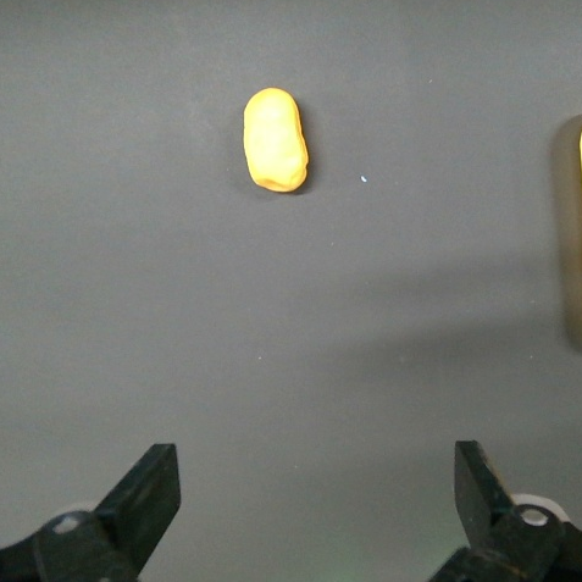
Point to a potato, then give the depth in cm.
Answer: <276, 139>, 43 cm
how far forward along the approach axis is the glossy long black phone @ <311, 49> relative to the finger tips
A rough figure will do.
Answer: No glossy long black phone in this image
